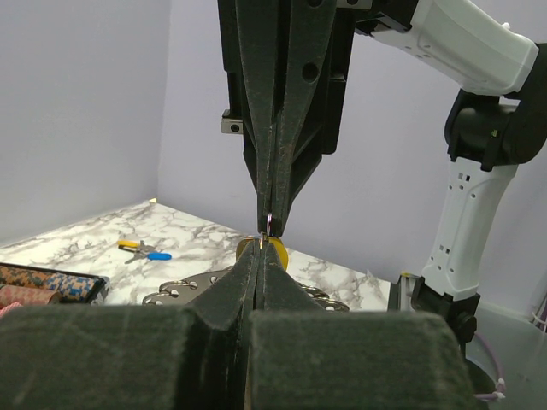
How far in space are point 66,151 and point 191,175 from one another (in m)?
0.335

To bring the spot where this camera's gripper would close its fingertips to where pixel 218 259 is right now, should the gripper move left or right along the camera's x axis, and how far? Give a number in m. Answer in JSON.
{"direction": "left", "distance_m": 0.121}

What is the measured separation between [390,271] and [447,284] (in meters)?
0.388

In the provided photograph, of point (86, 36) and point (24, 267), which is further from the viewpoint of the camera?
point (86, 36)

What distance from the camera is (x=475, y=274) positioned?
461mm

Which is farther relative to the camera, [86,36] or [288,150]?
[86,36]

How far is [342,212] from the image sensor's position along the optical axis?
84.7cm

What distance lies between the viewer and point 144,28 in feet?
2.640

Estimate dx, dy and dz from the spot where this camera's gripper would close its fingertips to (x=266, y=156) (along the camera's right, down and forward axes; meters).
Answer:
(0.002, -0.044, 0.014)

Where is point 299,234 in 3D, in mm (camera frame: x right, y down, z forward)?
(64, 68, 903)

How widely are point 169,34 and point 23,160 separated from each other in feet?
1.612

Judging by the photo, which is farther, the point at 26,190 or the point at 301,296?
the point at 26,190

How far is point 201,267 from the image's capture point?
696 mm

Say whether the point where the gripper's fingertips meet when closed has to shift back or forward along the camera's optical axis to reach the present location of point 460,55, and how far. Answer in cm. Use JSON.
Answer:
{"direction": "forward", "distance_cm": 16.9}

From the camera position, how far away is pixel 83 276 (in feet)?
1.692

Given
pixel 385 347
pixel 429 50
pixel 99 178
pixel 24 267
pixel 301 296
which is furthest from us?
pixel 99 178

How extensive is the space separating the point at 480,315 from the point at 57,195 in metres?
0.950

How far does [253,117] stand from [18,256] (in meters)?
0.655

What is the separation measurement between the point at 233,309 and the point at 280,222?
3.56 inches

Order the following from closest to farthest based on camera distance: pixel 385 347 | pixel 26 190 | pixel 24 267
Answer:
pixel 385 347 → pixel 24 267 → pixel 26 190

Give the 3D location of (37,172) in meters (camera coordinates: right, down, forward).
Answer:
(-0.478, -0.074, 0.662)

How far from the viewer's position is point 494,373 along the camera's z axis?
1.806ft

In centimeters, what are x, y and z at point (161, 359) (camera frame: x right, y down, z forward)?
(-1.1, 1.5, 3.2)

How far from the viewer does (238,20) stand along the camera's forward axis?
15.8 cm

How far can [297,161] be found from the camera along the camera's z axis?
20.1cm

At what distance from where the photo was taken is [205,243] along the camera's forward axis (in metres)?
0.801

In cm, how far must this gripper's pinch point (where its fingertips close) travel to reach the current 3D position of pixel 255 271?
4.1
